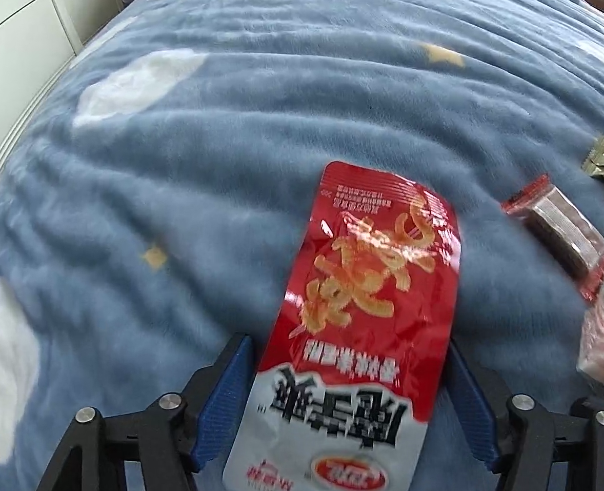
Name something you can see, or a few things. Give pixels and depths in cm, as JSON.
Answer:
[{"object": "red-and-white snack packet", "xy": [360, 320], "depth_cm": 10.4}]

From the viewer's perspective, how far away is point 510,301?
0.099 meters

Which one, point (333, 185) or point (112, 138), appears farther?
point (112, 138)

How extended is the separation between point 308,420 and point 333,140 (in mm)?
123

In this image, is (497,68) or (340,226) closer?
(340,226)

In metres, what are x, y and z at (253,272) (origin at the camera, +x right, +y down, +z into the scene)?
(-0.019, 0.010, 0.122)

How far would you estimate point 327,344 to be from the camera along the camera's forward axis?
0.102 metres

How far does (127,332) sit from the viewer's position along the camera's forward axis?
0.393 ft

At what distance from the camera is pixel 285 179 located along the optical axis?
14.0 centimetres

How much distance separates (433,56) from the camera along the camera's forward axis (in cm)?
17.4

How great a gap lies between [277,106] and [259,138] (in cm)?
2.8

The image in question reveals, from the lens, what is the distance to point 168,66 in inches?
8.99

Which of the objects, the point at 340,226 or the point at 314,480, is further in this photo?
the point at 340,226

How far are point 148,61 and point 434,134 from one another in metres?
0.277

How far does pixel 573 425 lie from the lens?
0.051 metres

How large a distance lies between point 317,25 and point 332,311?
23.8 centimetres

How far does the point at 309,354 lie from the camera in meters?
0.102

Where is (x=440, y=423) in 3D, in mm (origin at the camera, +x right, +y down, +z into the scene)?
(46, 61, 87)
